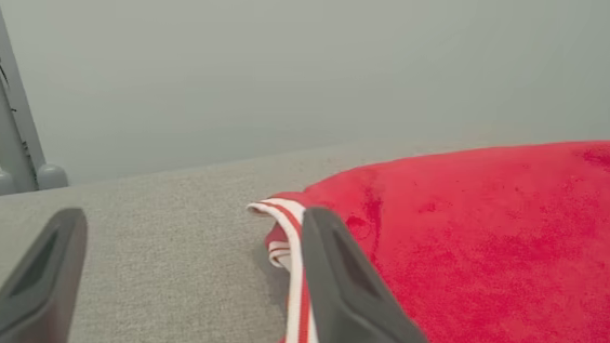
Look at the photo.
> How far away from the viewer does the garment seen at 574,315 sit, in centimetres? Return JSON.
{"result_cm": 19.9}
> What's the z-distance of the spot at 473,201 from the camera, in centimetres? Return JSON.
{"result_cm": 24.4}
> So is the spot at 273,45 further from the camera than 100 cm, would you say? Return JSON.
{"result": false}
> Give me the range from the camera to the spot at 116,185. Measure in centimetres. Return JSON.
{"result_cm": 39.1}
> Please tell me the depth of the spot at 201,71 as seen from the camera. Measure in centimetres. Return JSON.
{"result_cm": 68.0}
> Estimate depth: the spot at 437,93. Measure in centimetres. Return JSON.
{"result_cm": 78.1}
> Depth reading at the spot at 204,63, in centimetres? Return JSON.
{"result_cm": 67.6}
